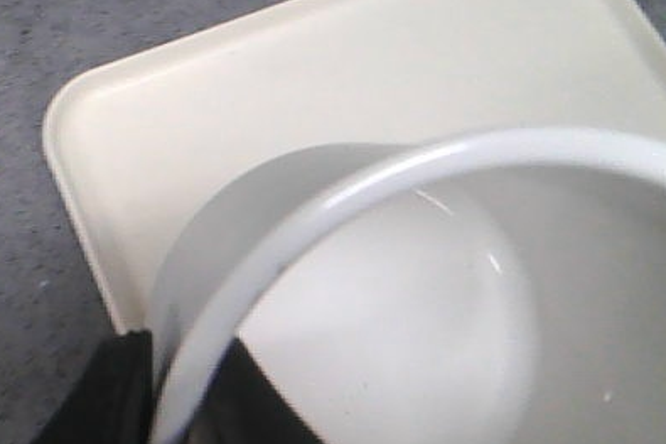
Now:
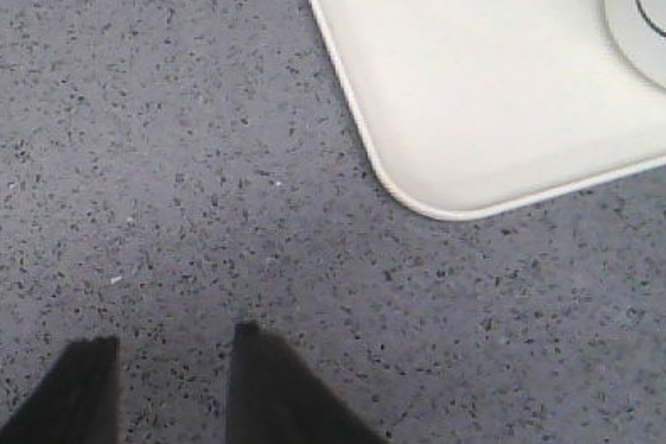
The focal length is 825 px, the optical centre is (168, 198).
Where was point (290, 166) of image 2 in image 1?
out of view
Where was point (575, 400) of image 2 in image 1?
out of view
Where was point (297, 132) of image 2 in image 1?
hidden
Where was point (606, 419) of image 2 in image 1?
out of view
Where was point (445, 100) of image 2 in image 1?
hidden
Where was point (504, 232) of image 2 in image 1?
out of view
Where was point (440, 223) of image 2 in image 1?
out of view
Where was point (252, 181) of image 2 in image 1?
out of view
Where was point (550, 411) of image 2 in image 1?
out of view
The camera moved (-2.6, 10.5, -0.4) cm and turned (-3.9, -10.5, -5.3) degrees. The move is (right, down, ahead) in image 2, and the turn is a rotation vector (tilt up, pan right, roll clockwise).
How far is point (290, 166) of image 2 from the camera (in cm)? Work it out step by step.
Match in image 1: out of view, so can't triangulate
Estimated depth ≈ 35.0 cm
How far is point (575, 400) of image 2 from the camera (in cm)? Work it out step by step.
Match in image 1: out of view, so can't triangulate
Estimated depth ≈ 31.2 cm
